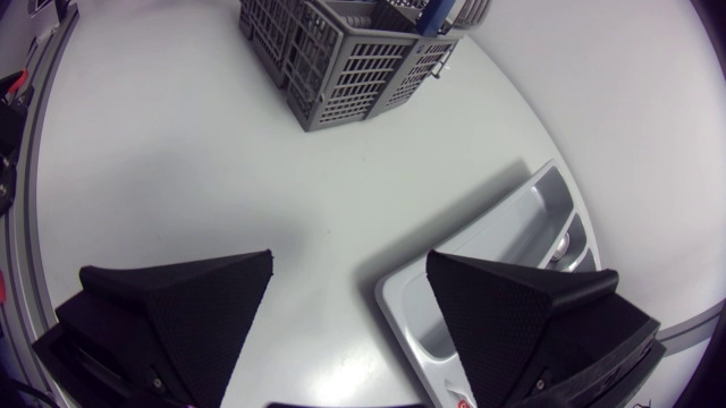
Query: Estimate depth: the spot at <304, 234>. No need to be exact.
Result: ~0.20 m
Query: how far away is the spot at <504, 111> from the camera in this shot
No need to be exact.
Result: ~0.42 m
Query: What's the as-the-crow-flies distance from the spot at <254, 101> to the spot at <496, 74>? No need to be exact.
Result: ~0.55 m
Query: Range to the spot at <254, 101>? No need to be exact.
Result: ~0.23 m
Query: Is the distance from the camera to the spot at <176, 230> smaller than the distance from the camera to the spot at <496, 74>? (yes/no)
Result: yes
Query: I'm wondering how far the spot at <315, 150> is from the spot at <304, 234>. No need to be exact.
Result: ~0.08 m
